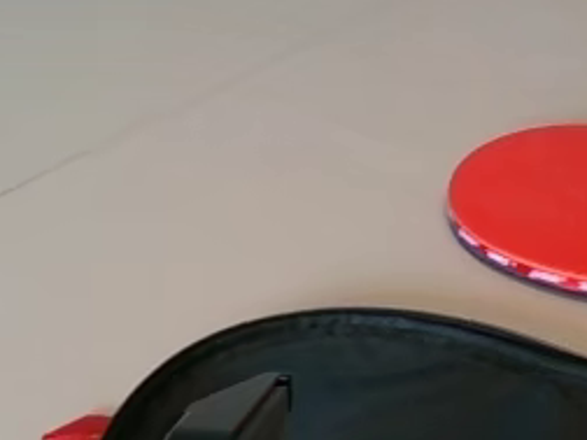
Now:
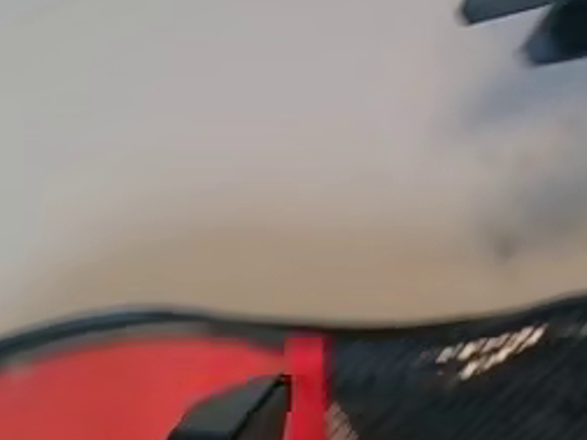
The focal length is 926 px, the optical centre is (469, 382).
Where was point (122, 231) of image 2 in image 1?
[418, 251]
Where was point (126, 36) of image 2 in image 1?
[442, 118]
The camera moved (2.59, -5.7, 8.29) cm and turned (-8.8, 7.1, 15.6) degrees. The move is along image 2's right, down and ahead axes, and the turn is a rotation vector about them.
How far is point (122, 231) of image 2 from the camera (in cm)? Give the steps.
Match in image 1: (418, 251)
Lens distortion: small
Without the rotation = (418, 251) rotated by (8.8, -7.1, -15.6) degrees = (244, 135)
Disparity in x = 244 - 122 = 122 px
Pixels from centre = 244 - 469 = -225 px
Depth = (focal length × move right - pixels from centre × move ahead) / disparity = (926 × 2.59 - (-225) × 8.29) / 122 = (2398.34 - (-1865.25)) / 122 = 4263.59 / 122 = 34.9 cm
